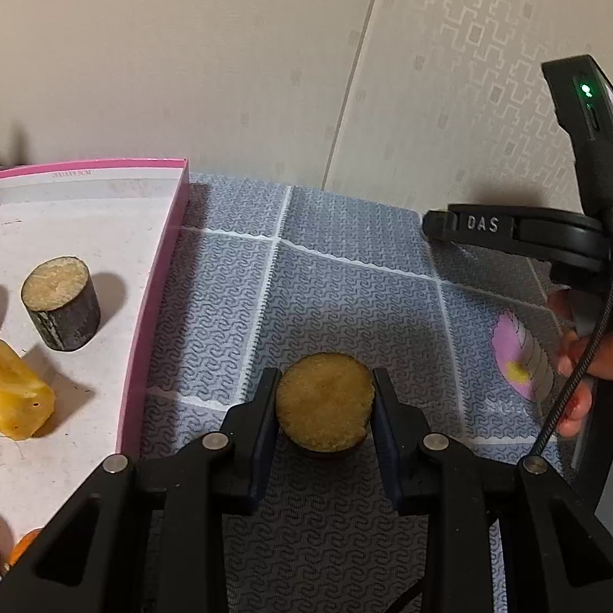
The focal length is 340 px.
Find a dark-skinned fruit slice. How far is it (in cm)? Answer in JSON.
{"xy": [325, 410], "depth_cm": 9.7}
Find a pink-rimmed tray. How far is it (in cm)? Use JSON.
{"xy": [152, 302], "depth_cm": 12.8}
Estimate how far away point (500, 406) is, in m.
0.15
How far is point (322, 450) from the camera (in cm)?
9.2
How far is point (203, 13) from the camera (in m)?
0.16
